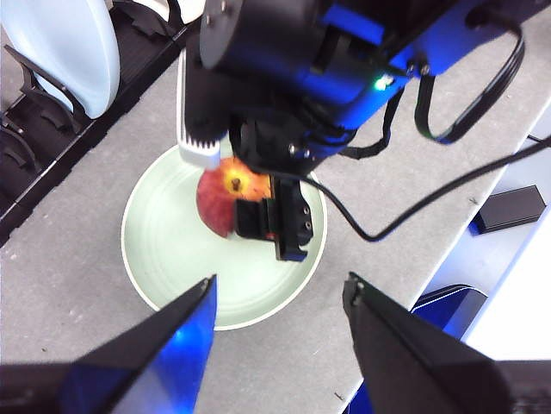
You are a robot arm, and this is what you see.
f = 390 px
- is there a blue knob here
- No.
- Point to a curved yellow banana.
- This photo doesn't show any curved yellow banana.
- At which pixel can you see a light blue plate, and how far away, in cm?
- <72, 47>, 42 centimeters
